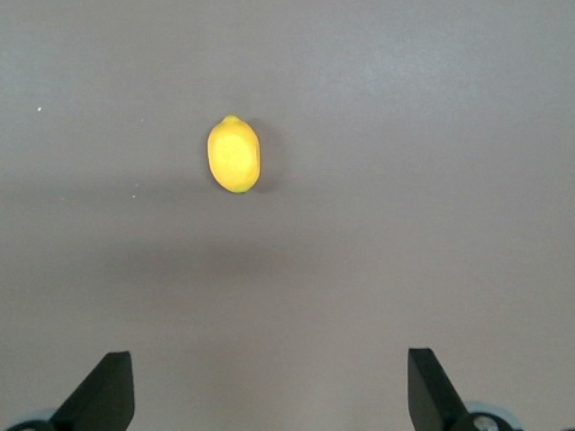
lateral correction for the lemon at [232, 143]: left
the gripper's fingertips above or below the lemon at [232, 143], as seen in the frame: below
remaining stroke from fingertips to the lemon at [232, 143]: 15 in
